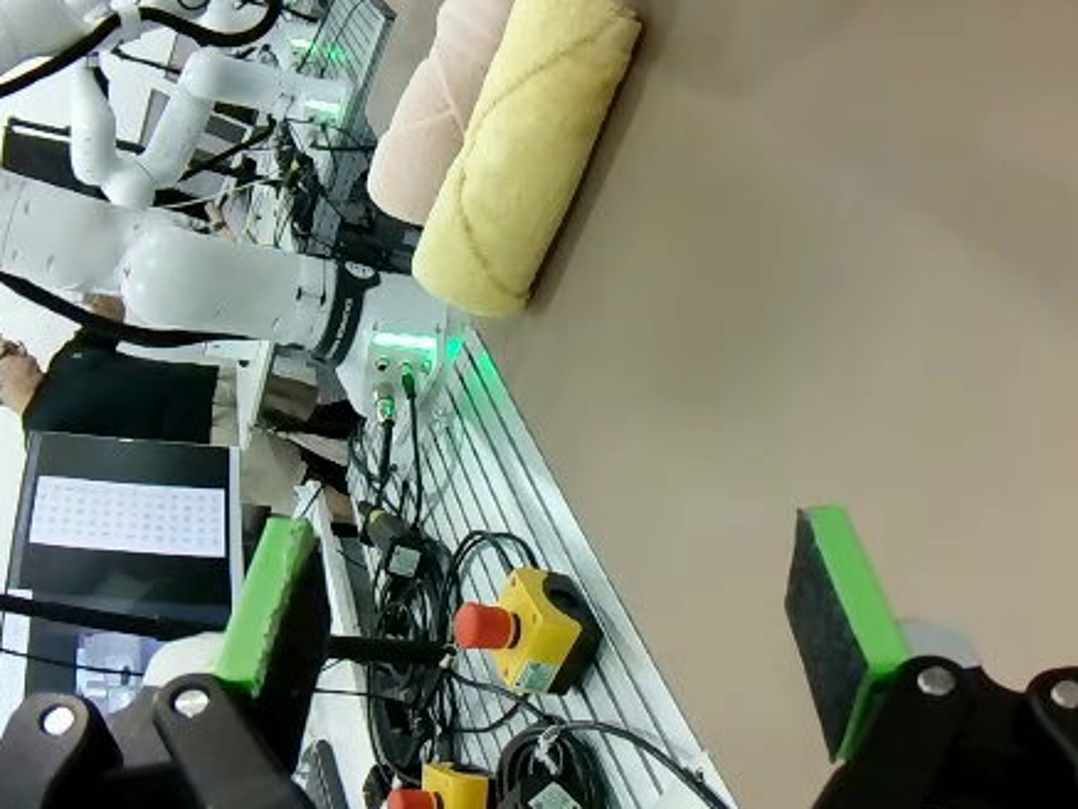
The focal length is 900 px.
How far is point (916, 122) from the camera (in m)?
0.324
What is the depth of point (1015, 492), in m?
0.253
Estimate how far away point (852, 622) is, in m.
0.107
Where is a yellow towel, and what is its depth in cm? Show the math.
Position in the image: (558, 65)
Endpoints: (475, 115), (585, 160)
Size in pixels = sqrt((585 - 475)^2 + (160 - 115)^2) = 119 px
True size ≈ 7.2 cm
Distance = focal length * true size / size in pixels = 900 * 7.2 / 119 = 54.5 cm
